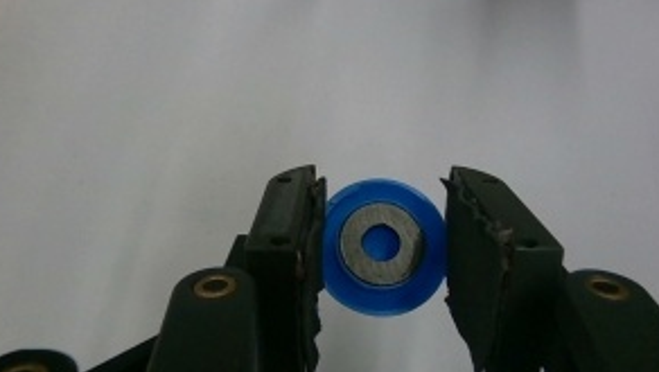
How far from the camera would you say the spot at column 628, row 30 is?
a. 43.2 cm
b. 20.6 cm
c. 9.9 cm
d. 4.7 cm
b.
Please tell me whether the spot at column 145, row 271 or the spot at column 280, row 352 is farther from the camera.
a. the spot at column 280, row 352
b. the spot at column 145, row 271
b.
Which is farther away in this picture, the spot at column 330, row 319 or the spot at column 335, row 228?
a. the spot at column 335, row 228
b. the spot at column 330, row 319
b.
Which sits in front relative to the camera, the spot at column 323, row 368 or the spot at column 267, row 43?
a. the spot at column 267, row 43
b. the spot at column 323, row 368
b.
What is the distance between the spot at column 335, row 228 and the spot at column 280, row 352, measured point to point?
a. 8.5 cm
b. 2.4 cm
c. 4.5 cm
b.
Give an estimate of the distance between the spot at column 323, row 368 and the spot at column 145, row 271.
a. 1.9 cm
b. 14.1 cm
c. 3.7 cm
d. 7.2 cm
d.
